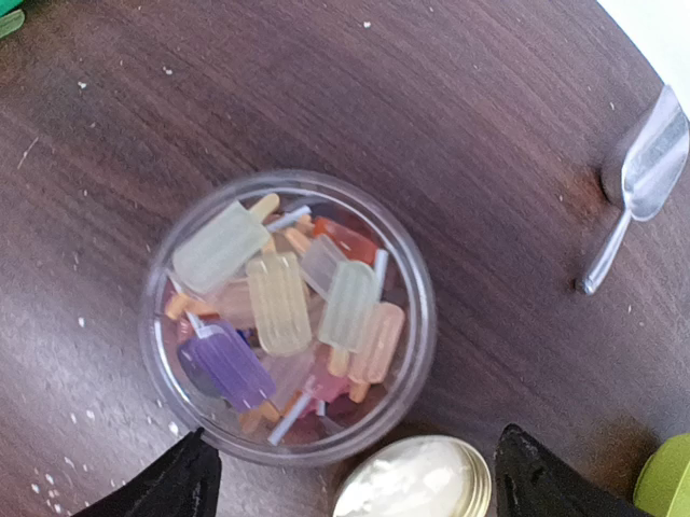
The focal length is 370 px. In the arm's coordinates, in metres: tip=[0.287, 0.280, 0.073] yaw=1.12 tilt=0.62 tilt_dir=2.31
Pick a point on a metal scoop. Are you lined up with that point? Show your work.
Metal scoop: pixel (643, 167)
Spot straight below the gripper: (319, 402)
Gap right in the image ≈ 0.209 m
Gap up in the image ≈ 0.126 m
Image right, in the arm's axes = (cos(yaw), sin(yaw)) = (cos(1.12), sin(1.12)) = (0.436, 0.900)
Image up, in the arm's axes = (-sin(yaw), cos(yaw)) = (-0.900, 0.436)
Move = gap right × image right + gap up × image up = 0.209 × (0.436, 0.900) + 0.126 × (-0.900, 0.436) = (-0.022, 0.243) m
Target = tip + move = (0.287, 0.280) + (-0.022, 0.243) = (0.265, 0.523) m
Length of the move = √((-0.022)² + 0.243²) = 0.244 m
Lined up (within 0.02 m)? 0.244 ≥ 0.02, so no
